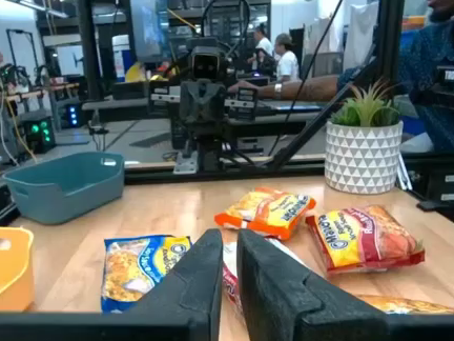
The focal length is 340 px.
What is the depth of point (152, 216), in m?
0.595
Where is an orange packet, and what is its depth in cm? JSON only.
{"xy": [267, 212], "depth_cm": 50.3}
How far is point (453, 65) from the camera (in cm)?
79.6
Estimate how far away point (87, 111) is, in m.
1.121
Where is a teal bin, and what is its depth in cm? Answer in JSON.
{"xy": [71, 196], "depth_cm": 57.4}
